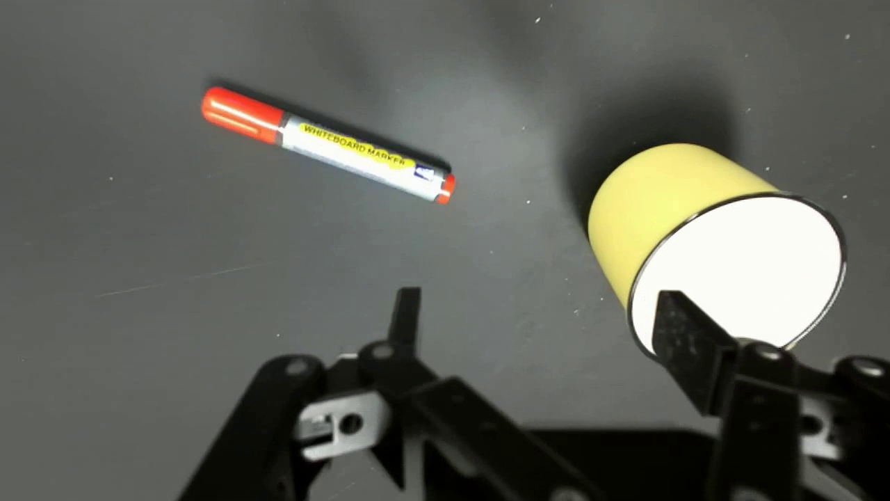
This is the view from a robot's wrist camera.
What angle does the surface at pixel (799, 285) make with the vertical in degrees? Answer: 88
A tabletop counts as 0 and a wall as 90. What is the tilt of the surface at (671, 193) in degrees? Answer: 85
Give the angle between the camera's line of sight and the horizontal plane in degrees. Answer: 59
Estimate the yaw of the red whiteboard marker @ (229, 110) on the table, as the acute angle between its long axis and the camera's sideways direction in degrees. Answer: 22
